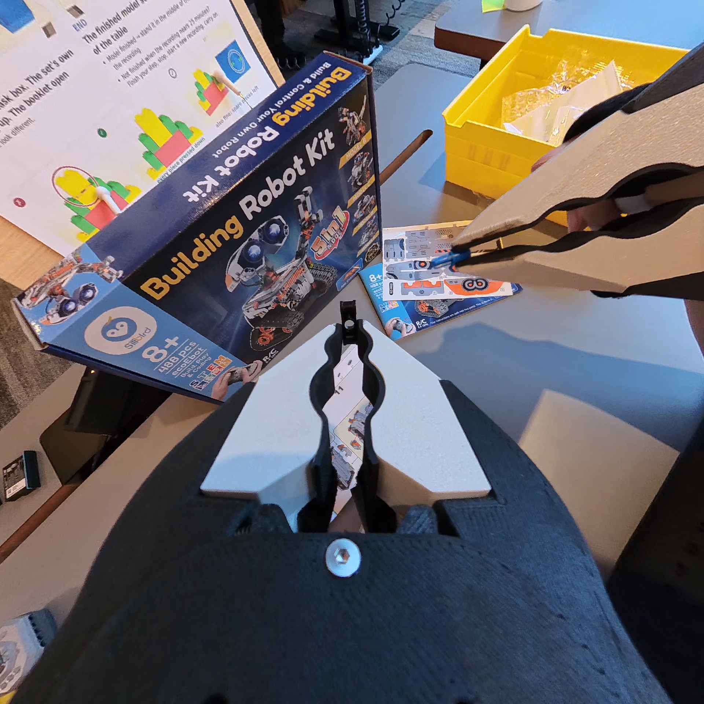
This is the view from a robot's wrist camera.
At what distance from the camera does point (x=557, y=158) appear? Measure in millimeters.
around 107 millimeters
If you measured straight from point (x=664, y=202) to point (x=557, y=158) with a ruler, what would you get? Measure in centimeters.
around 6.7 centimeters
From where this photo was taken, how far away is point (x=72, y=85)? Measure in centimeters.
around 23.0 centimeters
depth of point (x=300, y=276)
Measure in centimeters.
around 33.8 centimeters
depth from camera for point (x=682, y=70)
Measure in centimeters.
around 9.3 centimeters
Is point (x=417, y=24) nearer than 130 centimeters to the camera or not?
no
